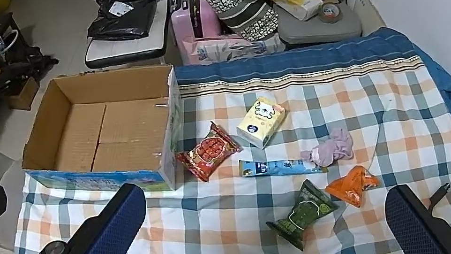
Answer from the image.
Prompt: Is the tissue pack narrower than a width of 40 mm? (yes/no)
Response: No

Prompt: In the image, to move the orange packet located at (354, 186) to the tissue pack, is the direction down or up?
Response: up

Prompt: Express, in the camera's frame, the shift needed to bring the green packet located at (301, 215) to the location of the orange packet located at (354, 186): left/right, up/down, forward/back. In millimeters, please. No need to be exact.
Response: right 107 / up 42 / forward 33

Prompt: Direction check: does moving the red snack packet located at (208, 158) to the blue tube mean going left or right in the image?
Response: right

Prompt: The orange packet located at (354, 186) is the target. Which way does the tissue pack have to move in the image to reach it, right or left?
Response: right

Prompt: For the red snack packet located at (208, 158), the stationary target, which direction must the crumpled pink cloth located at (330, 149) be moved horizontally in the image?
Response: left

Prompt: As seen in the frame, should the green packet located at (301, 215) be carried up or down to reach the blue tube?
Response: up

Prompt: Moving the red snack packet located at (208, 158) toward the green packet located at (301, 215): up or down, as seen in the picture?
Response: down

